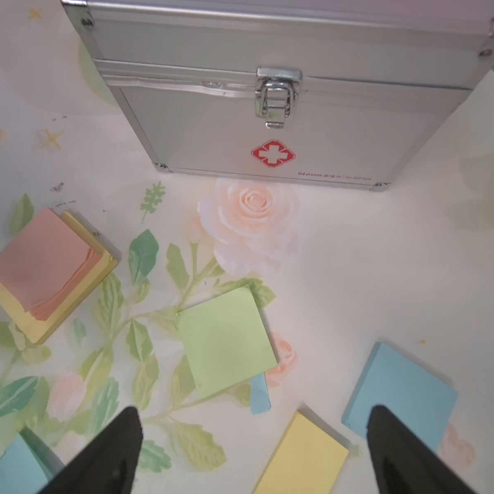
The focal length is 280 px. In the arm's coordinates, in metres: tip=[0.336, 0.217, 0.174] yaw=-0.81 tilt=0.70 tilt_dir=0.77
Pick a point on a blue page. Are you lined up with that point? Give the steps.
Blue page: pixel (397, 385)
Spot straight below the gripper: (257, 360)
Offset right in the picture: about 0.128 m
Offset up in the picture: about -0.019 m
Picture right, in the arm's axes = (cos(yaw), sin(yaw)) = (cos(-0.81), sin(-0.81)) = (0.689, -0.724)
Picture up, in the arm's axes = (-sin(yaw), cos(yaw)) = (0.724, 0.689)
Move = offset right * picture right + offset up * picture up = 0.128 * (0.689, -0.724) + (-0.019) * (0.724, 0.689) = (0.074, -0.106) m
New position = tip + move = (0.336, 0.217) + (0.074, -0.106) = (0.410, 0.111) m
Distance to move = sqrt(0.074^2 + (-0.106)^2) = 0.129 m
Lined up (within 0.02 m)? 0.129 >= 0.02, so no
